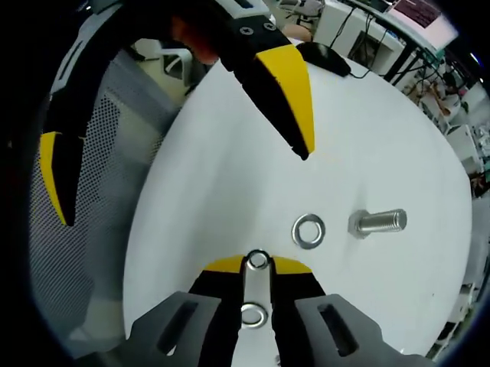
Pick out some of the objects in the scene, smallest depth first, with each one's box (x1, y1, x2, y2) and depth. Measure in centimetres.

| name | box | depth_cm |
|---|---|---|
| silver metal washer | [240, 302, 268, 329] | 12.8 |
| silver metal bolt | [349, 209, 407, 238] | 13.3 |
| silver metal washer | [292, 213, 325, 249] | 15.3 |

